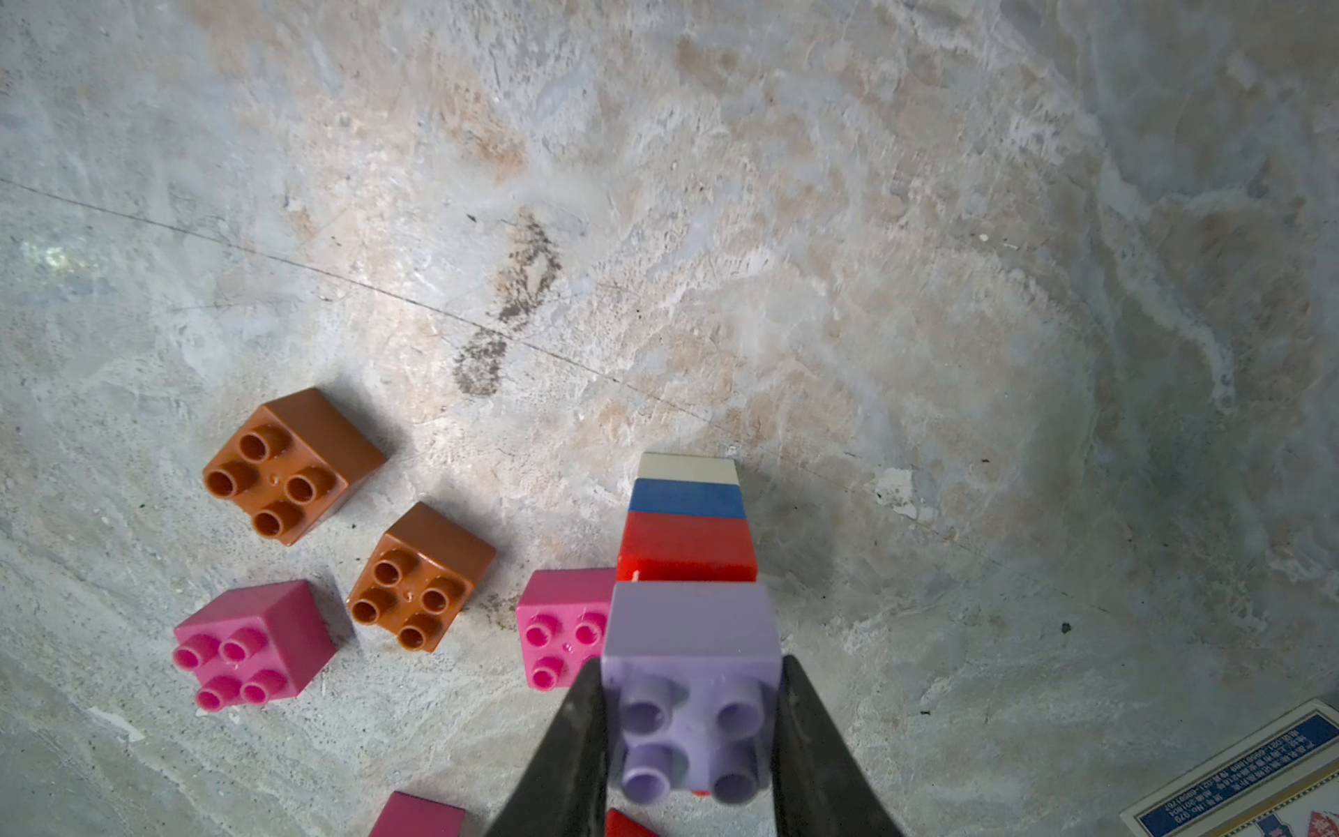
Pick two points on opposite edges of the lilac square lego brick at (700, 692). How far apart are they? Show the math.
Actual size: about 3.0 cm
Opposite edges: (605, 692), (777, 692)
Size in the image = 777 - 605 = 172 px
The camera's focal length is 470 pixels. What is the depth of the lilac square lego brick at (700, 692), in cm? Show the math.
Distance = focal length * actual size / size in the image = 470 * 3.0 / 172 = 8.2 cm
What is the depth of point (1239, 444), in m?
0.159
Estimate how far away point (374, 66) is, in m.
0.126
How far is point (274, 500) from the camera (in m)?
0.141
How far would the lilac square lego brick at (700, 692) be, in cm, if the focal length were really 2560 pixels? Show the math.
Distance = focal length * actual size / size in the image = 2560 * 3.0 / 172 = 44.7 cm
